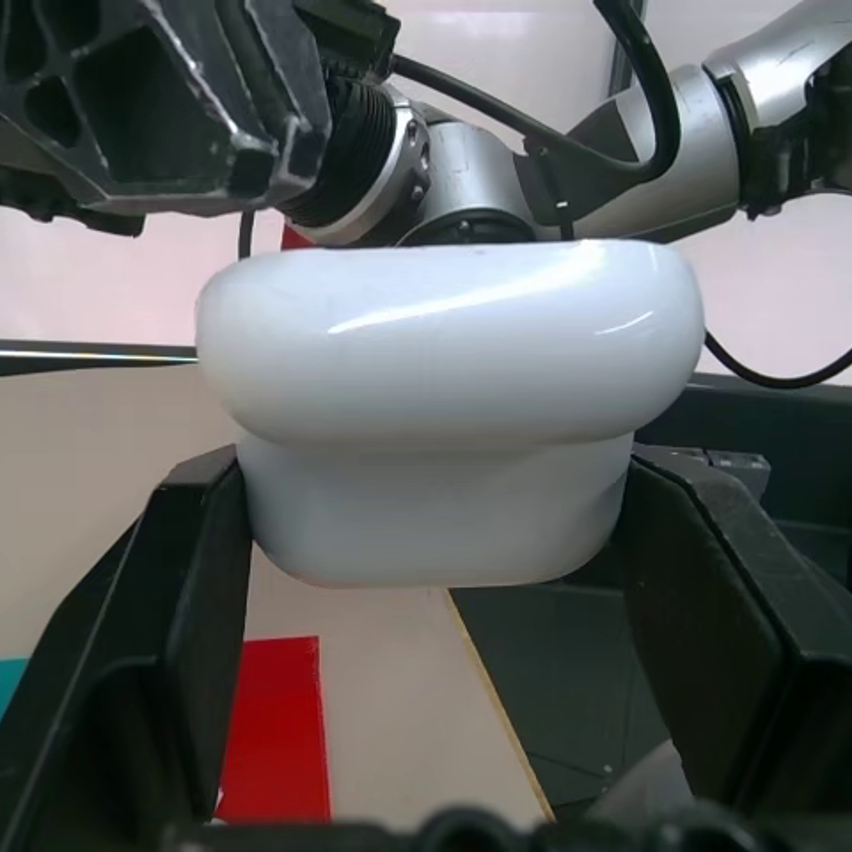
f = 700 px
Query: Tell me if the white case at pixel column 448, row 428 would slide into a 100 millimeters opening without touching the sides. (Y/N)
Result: Y
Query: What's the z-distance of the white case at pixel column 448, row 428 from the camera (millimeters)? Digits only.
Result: 72
